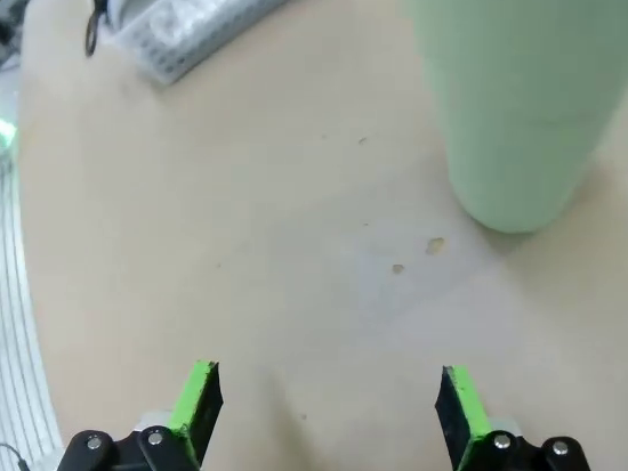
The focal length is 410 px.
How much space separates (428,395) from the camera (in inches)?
7.04

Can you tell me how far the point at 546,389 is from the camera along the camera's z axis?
0.162 meters

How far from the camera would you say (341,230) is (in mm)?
224

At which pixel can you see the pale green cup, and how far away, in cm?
(525, 102), 9.6 cm

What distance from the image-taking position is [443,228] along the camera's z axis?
0.207 metres

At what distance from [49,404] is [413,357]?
477 millimetres

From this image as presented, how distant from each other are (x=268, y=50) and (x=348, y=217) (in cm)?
16.2

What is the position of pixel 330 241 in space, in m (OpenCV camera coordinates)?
(0.009, 0.003, 0.224)

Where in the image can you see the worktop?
(225,226)

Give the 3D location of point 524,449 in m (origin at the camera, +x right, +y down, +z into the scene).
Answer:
(0.054, 0.054, 0.086)

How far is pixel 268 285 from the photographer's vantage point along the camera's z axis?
226mm

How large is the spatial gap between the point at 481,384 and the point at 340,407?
0.068m

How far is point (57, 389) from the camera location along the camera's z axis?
250 mm

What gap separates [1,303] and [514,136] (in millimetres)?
712

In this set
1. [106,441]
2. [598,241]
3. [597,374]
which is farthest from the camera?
[598,241]

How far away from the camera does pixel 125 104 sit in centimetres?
34.0

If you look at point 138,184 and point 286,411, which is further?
point 138,184

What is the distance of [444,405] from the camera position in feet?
0.406

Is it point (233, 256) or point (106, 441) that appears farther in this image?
point (233, 256)
